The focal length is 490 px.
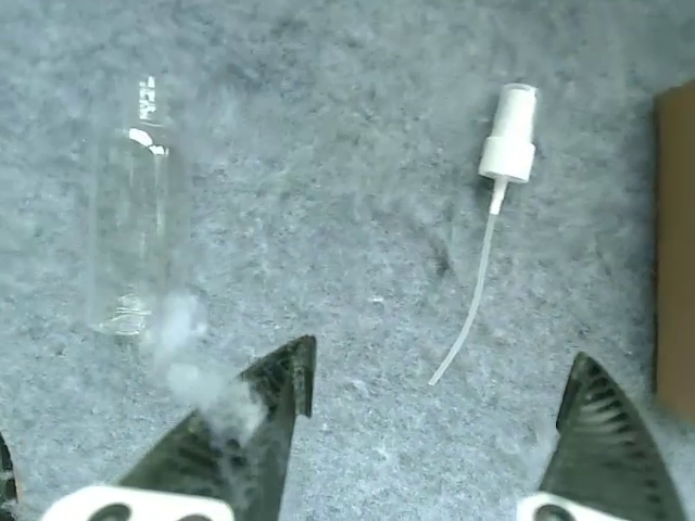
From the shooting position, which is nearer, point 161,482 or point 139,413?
point 161,482

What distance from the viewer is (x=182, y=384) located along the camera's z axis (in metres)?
0.246

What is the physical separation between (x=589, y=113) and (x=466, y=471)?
0.187m

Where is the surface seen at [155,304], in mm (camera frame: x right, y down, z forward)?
(-100, 21, 241)

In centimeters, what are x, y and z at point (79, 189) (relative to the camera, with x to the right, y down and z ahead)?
(-13.4, -3.5, 23.6)

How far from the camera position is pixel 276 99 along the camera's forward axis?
0.233 meters

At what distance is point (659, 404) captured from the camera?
24.9 cm

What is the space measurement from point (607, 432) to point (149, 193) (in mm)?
217

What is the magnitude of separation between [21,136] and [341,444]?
216 millimetres

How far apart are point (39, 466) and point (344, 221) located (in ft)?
0.652

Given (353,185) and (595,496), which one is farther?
(353,185)

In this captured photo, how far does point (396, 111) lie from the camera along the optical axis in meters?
0.234

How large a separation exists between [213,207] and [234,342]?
0.067 metres

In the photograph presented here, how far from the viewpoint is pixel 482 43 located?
0.762ft

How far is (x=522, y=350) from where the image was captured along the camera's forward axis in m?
0.245

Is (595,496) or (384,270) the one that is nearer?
(595,496)

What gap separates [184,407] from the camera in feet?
0.810

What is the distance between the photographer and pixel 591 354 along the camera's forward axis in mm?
246

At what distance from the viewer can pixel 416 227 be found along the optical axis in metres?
0.239

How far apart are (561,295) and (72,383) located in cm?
24.7

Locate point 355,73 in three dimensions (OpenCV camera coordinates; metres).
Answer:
(-0.002, -0.089, 0.233)
